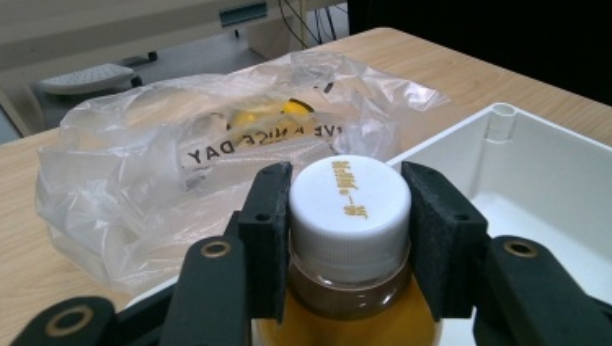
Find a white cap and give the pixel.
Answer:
(350, 196)

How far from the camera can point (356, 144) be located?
33.5 cm

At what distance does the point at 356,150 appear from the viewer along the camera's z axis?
0.333m

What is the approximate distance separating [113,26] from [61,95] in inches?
29.64

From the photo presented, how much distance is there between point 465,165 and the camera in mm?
279

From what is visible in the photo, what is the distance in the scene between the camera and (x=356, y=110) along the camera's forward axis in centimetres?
34.9

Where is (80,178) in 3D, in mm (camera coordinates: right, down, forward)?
(-144, 4, 227)

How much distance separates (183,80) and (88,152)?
0.125 m

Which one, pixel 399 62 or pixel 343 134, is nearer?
pixel 343 134

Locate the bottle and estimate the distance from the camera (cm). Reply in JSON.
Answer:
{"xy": [346, 322], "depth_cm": 7.9}

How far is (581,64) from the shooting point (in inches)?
43.79

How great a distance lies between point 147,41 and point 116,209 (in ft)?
4.322

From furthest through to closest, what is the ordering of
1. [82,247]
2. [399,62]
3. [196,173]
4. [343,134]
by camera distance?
[399,62] → [343,134] → [196,173] → [82,247]

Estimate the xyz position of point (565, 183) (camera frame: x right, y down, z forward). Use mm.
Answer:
(189, 8, 255)

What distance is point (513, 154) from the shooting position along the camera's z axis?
0.916 ft

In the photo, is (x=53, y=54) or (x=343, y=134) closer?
(x=343, y=134)

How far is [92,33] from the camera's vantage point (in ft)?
3.989

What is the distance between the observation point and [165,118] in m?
0.341

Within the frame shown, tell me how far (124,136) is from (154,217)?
0.134 metres
